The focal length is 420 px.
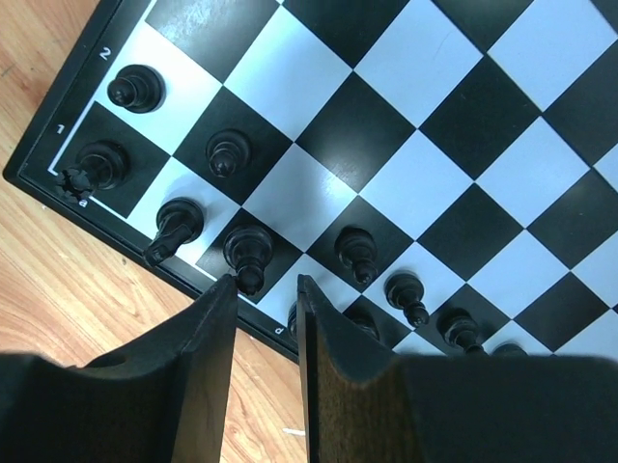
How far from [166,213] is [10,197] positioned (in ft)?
0.243

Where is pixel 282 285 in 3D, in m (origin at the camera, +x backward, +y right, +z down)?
(-0.172, -0.011, 0.022)

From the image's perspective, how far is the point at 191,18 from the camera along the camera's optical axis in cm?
13.0

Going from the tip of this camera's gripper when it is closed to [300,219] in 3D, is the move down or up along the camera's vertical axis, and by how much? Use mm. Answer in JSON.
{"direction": "up", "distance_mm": 23}

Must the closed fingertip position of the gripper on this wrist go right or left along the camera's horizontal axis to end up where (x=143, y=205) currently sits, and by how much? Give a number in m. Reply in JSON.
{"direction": "left", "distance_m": 0.047}

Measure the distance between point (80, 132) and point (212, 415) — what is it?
10.7 cm

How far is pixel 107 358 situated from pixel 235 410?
164 mm

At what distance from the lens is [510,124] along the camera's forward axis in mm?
154

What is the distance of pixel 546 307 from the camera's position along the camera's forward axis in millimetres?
189

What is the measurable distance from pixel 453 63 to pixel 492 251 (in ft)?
0.252

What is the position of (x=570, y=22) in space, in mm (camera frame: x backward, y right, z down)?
(-142, 86, -69)

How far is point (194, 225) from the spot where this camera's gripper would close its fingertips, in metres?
0.034

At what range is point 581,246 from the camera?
0.178 metres

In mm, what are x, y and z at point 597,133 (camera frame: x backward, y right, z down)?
(-158, 106, -36)

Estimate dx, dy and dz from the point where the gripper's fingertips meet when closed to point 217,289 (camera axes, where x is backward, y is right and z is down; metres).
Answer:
(0.025, -0.012, -0.001)

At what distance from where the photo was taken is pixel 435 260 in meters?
0.174

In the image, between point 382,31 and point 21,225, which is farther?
point 21,225

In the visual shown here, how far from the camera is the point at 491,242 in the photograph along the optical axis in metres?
0.173

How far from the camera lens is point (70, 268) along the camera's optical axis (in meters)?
0.179

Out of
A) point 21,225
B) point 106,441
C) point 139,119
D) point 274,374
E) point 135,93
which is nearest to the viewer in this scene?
point 106,441

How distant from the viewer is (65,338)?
19.3 centimetres

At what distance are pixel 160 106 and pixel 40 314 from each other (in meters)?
0.121

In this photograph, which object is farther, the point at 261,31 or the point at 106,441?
the point at 261,31

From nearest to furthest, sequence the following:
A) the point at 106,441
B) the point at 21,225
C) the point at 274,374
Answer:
the point at 106,441 < the point at 21,225 < the point at 274,374

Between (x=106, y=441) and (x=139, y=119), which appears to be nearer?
(x=106, y=441)

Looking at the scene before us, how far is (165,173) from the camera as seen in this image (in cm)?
14.9

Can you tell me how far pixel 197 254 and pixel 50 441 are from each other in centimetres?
12.9
